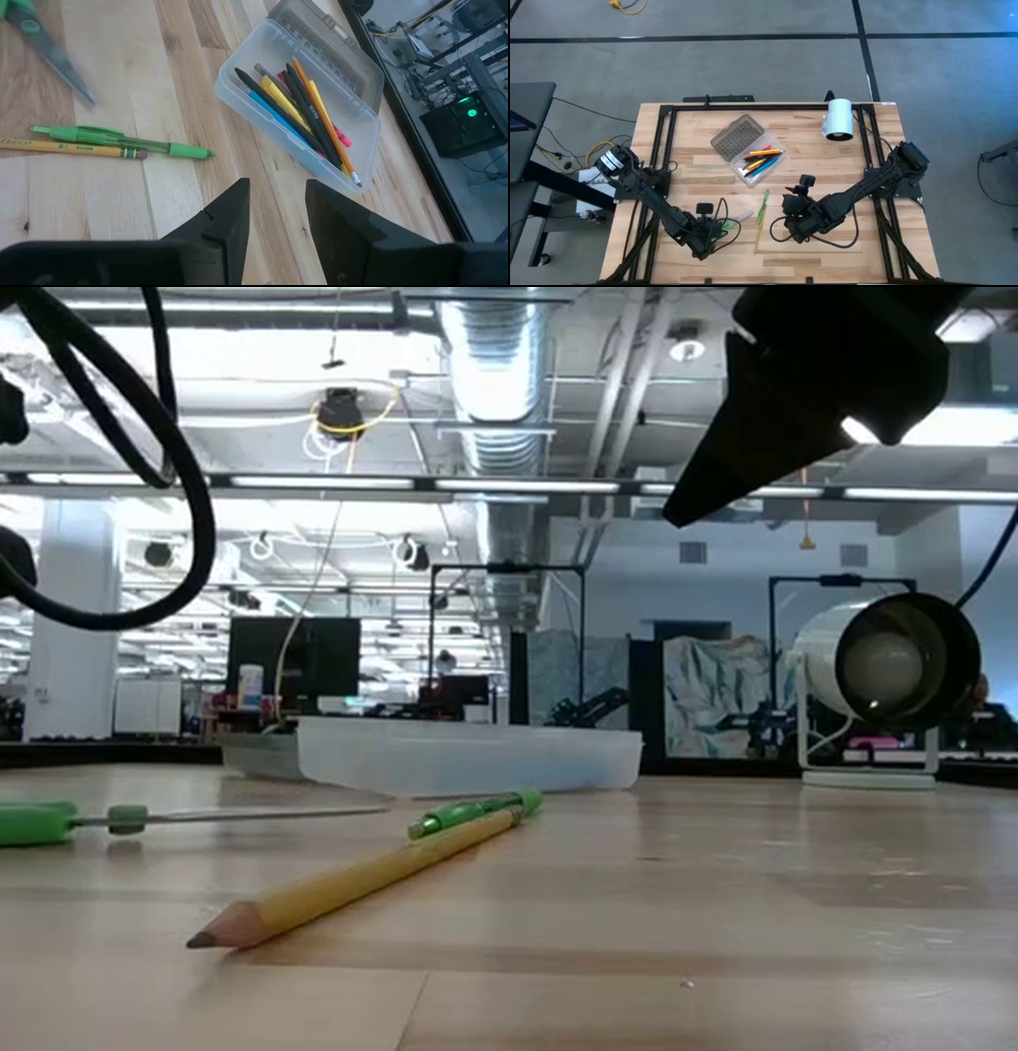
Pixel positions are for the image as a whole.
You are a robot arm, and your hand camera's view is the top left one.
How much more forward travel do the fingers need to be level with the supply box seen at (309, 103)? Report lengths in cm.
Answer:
23 cm
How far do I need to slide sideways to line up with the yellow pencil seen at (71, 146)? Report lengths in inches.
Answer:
left by 6 in
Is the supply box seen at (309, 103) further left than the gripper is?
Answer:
nope
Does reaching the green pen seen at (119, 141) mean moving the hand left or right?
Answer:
left
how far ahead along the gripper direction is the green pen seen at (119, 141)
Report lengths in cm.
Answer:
10 cm
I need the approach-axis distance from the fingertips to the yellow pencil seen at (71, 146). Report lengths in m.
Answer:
0.08 m
